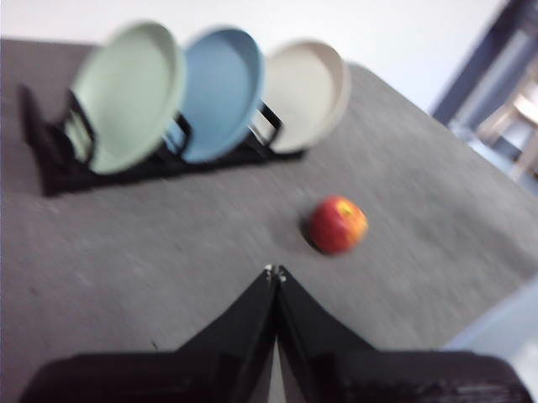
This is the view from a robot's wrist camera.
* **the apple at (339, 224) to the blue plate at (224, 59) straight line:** 28.1 centimeters
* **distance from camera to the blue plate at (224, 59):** 53.8 centimeters
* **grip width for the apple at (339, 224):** 7.5 centimeters
